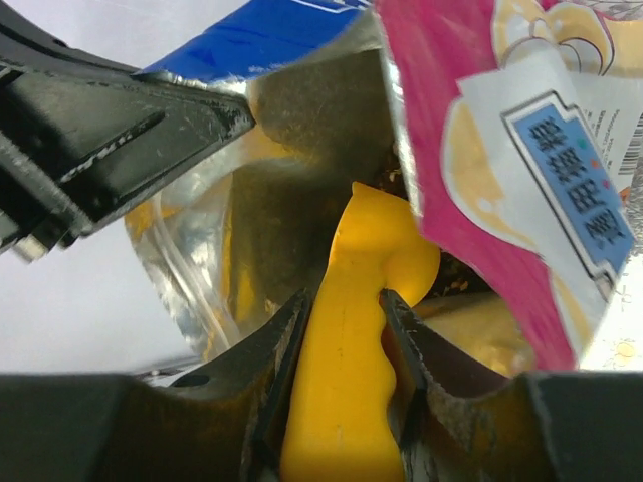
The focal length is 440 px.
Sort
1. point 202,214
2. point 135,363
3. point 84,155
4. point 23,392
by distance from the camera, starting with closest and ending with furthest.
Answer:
point 23,392
point 84,155
point 202,214
point 135,363

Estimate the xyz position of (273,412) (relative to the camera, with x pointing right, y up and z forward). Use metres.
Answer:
(-0.008, -0.030, 0.076)

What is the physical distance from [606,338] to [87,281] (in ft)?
2.30

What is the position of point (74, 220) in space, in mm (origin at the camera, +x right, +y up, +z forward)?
(-100, 8, 182)

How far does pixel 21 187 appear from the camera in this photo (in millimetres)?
177

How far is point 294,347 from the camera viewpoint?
102mm

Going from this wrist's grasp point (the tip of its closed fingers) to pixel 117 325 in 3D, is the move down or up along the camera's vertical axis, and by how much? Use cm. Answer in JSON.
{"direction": "down", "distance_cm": 12.7}

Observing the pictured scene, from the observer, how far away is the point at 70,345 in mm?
737

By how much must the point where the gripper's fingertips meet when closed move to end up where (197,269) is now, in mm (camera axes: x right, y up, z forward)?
(-70, 6, 70)

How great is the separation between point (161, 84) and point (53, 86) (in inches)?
1.49

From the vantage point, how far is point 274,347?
9.3 centimetres

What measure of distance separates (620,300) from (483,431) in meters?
0.36

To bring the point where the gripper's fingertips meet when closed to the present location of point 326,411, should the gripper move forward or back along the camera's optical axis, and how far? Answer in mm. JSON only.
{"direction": "back", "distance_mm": 69}

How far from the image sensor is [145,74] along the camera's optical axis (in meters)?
0.17

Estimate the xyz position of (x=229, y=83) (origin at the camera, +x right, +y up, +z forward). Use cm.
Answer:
(-3.6, 6.2, 17.4)

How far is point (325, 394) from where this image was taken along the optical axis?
0.09 metres

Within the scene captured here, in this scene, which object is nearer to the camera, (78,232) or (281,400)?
(281,400)

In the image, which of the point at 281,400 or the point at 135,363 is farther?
the point at 135,363

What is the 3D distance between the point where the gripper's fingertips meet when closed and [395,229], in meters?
0.04

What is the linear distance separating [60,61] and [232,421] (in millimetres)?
172

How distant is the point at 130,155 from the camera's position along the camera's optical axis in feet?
0.61

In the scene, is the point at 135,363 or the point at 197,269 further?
the point at 135,363

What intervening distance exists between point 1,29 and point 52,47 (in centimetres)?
1.6

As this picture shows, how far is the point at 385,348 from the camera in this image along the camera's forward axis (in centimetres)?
10.6

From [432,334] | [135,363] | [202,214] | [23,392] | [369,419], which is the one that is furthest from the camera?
[135,363]

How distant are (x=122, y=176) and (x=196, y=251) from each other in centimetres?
4.9

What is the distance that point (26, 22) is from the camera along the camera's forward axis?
18.3 centimetres
